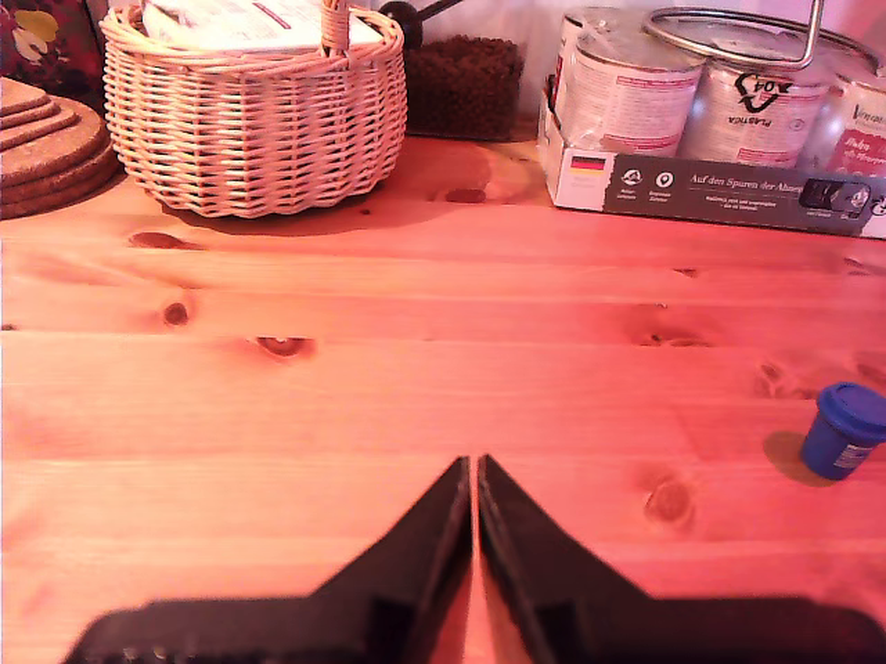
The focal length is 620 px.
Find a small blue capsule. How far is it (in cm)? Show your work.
Location: (841, 430)
Endpoints: (832, 479), (862, 387)
Span in the image = √((862 - 832)² + (479 - 387)²) = 97 px
Actual span ≈ 4.8 cm
Depth = focal length × actual span / span in the image = 620 × 4.8 / 97 = 30.7 cm
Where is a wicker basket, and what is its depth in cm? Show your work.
Location: (256, 116)
Endpoints: (107, 118), (406, 104)
Span in the image = √((406 - 107)² + (118 - 104)²) = 299 px
Actual span ≈ 19.4 cm
Depth = focal length × actual span / span in the image = 620 × 19.4 / 299 = 40.2 cm
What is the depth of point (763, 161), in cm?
46.2
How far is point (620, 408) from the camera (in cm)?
32.6
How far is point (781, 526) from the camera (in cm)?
28.2
